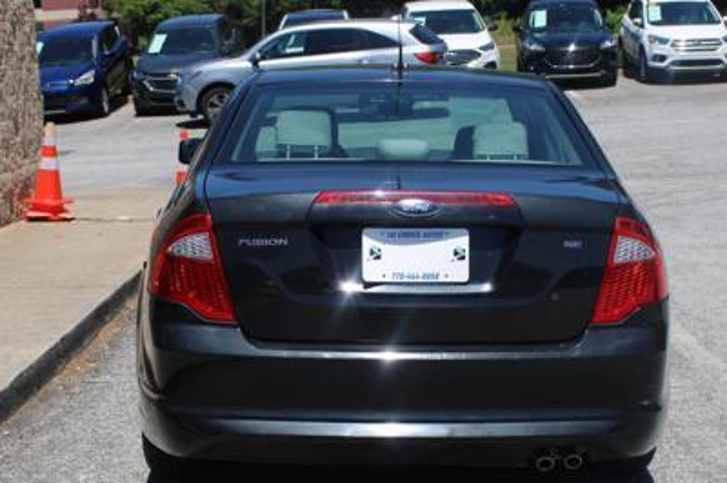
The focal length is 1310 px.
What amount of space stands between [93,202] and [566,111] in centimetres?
847

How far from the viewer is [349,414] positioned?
4002 mm

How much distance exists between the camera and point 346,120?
5.12 meters

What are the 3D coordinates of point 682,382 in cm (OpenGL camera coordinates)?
(157, -69, -635)

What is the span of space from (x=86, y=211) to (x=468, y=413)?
865cm

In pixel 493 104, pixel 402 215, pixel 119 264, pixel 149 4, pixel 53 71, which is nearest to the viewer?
pixel 402 215

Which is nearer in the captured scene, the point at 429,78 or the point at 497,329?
the point at 497,329

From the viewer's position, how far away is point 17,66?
11.8m

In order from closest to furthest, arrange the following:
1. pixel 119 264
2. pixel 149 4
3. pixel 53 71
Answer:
pixel 119 264 → pixel 53 71 → pixel 149 4

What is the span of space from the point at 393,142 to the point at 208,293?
1.02m

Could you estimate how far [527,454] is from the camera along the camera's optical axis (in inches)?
160

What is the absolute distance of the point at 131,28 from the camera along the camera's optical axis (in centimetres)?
7264

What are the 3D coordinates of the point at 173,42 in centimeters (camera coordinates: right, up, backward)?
(-377, 396, -2623)

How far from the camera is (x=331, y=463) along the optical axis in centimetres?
409

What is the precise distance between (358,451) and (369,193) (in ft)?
2.62

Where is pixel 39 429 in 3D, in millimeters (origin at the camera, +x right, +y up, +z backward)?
(-1427, -829, -5789)

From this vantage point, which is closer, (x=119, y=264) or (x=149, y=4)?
(x=119, y=264)

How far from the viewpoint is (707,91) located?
25142 millimetres

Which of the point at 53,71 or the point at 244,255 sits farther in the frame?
the point at 53,71

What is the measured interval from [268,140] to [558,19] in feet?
78.0

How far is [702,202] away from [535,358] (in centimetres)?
843

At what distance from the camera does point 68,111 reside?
81.6 feet

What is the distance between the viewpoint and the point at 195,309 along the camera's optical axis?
13.5ft
